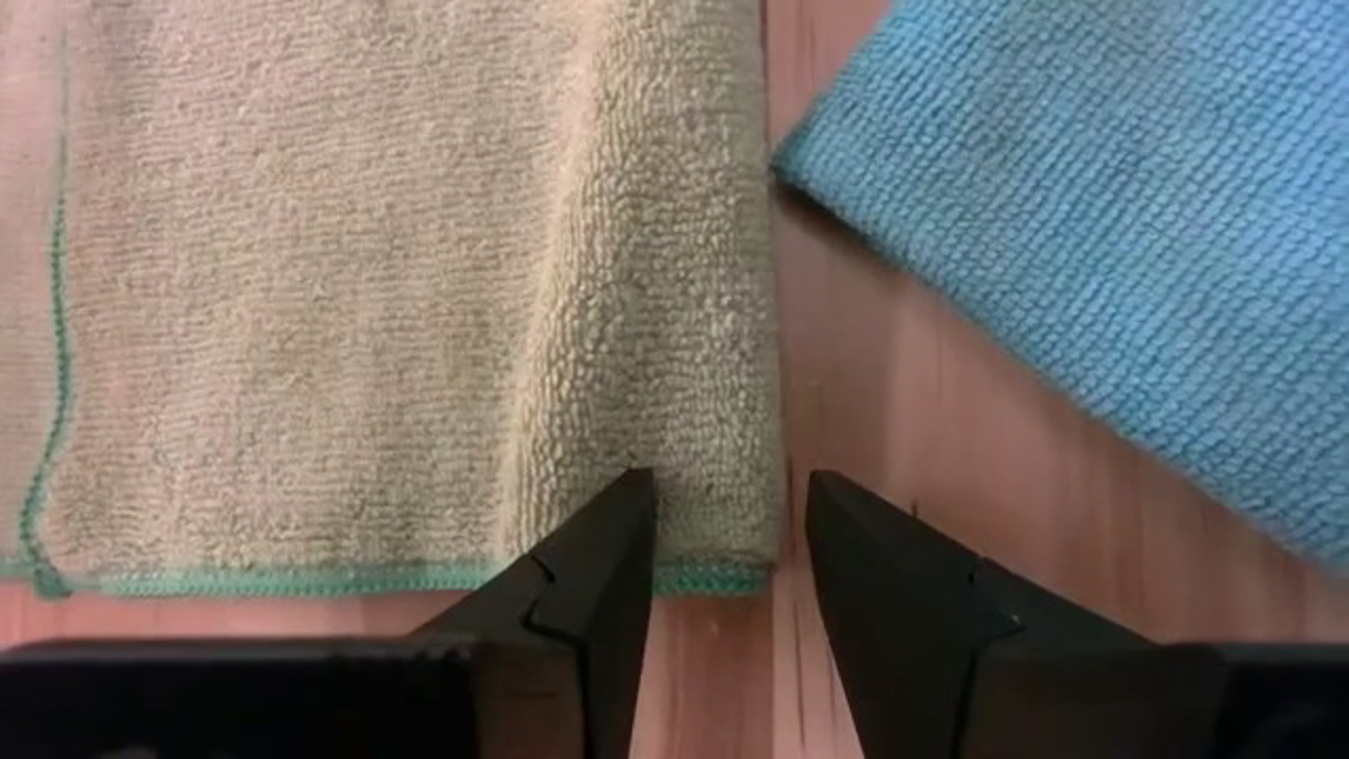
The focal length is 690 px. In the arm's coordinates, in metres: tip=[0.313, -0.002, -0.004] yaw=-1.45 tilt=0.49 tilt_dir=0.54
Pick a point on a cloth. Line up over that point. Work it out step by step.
Cloth: pixel (424, 317)
Spot straight below the gripper: (742, 504)
Offset right in the picture ≈ -0.062 m
Offset up in the picture ≈ 0.035 m
Picture right, in the arm's axes = (cos(yaw), sin(yaw)) = (cos(-1.45), sin(-1.45)) = (0.121, -0.993)
Picture up, in the arm's axes = (-sin(yaw), cos(yaw)) = (0.993, 0.121)
Move = offset right × picture right + offset up × picture up = -0.062 × (0.121, -0.993) + 0.035 × (0.993, 0.121) = (0.027, 0.066) m
Target = tip + move = (0.313, -0.002) + (0.027, 0.066) = (0.340, 0.064) m
Distance to move = √(0.027² + 0.066²) = 0.071 m
Lined up before the move (within 0.02 m)? 0.071 ≥ 0.02, so no
